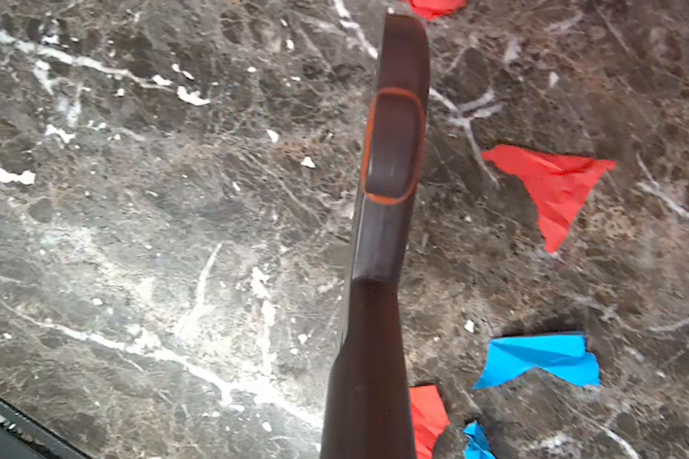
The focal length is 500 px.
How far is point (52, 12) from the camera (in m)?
0.33
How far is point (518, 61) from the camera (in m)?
0.32
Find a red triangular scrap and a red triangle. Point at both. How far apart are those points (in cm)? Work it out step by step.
Red triangular scrap: at (430, 416), depth ≈ 34.4 cm
Red triangle: at (558, 178), depth ≈ 32.1 cm
Difference across the image ≈ 16.9 cm
Depth difference = 34.4 - 32.1 = 2.3 cm
Distance = √(difference across the image² + depth difference²) = √(16.9² + 2.3²) = 17.1 cm
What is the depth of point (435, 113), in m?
0.32
